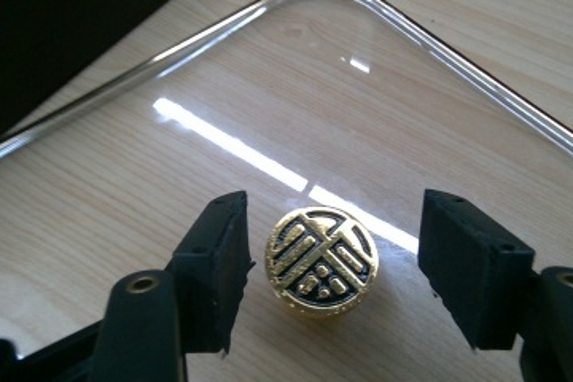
For a 8cm opening, is the gold-and-black patterned knob narrow enough? -> yes
distance camera the gold-and-black patterned knob
Use a full sentence. -> The gold-and-black patterned knob is at a depth of 12.2cm.
